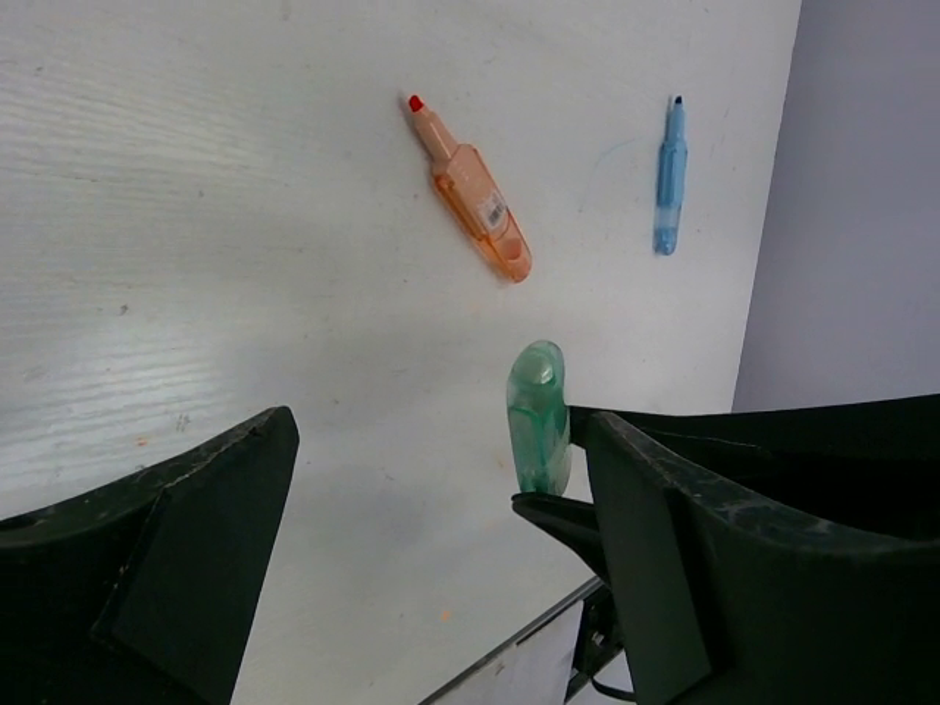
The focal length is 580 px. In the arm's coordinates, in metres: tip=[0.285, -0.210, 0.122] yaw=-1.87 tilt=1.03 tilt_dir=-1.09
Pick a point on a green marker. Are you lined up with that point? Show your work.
Green marker: pixel (539, 419)
Going straight down, the gripper lands at: (234, 360)
Offset right in the image ≈ 0.013 m
Offset up in the image ≈ 0.003 m
Image right, in the arm's axes = (cos(yaw), sin(yaw)) = (cos(-1.87), sin(-1.87)) = (-0.295, -0.956)
Image up, in the arm's axes = (-sin(yaw), cos(yaw)) = (0.956, -0.295)
Move = offset right · image right + offset up · image up = 0.013 · (-0.295, -0.956) + 0.003 · (0.956, -0.295) = (-0.001, -0.013) m
New position = tip + move = (0.285, -0.210) + (-0.001, -0.013) = (0.284, -0.223) m
Length of the move = √((-0.001)² + (-0.013)²) = 0.013 m
Lined up (within 0.02 m)? 0.013 < 0.02, so yes
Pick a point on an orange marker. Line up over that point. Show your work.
Orange marker: pixel (473, 193)
Going straight down, the gripper lands at: (234, 360)
Offset right in the image ≈ 0.117 m
Offset up in the image ≈ 0.063 m
Image right, in the arm's axes = (cos(yaw), sin(yaw)) = (cos(-1.87), sin(-1.87)) = (-0.295, -0.956)
Image up, in the arm's axes = (-sin(yaw), cos(yaw)) = (0.956, -0.295)
Move = offset right · image right + offset up · image up = 0.117 · (-0.295, -0.956) + 0.063 · (0.956, -0.295) = (0.026, -0.130) m
New position = tip + move = (0.285, -0.210) + (0.026, -0.130) = (0.311, -0.340) m
Length of the move = √(0.026² + (-0.130)²) = 0.133 m
Lined up before the move (within 0.02 m)? 0.133 ≥ 0.02, so no
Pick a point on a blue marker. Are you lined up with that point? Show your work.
Blue marker: pixel (671, 176)
Going straight down, the gripper lands at: (234, 360)
Offset right in the image ≈ 0.341 m
Offset up in the image ≈ 0.082 m
Image right, in the arm's axes = (cos(yaw), sin(yaw)) = (cos(-1.87), sin(-1.87)) = (-0.295, -0.956)
Image up, in the arm's axes = (-sin(yaw), cos(yaw)) = (0.956, -0.295)
Move = offset right · image right + offset up · image up = 0.341 · (-0.295, -0.956) + 0.082 · (0.956, -0.295) = (-0.022, -0.350) m
New position = tip + move = (0.285, -0.210) + (-0.022, -0.350) = (0.263, -0.560) m
Length of the move = √((-0.022)² + (-0.350)²) = 0.351 m
Lined up (within 0.02 m)? 0.351 ≥ 0.02, so no
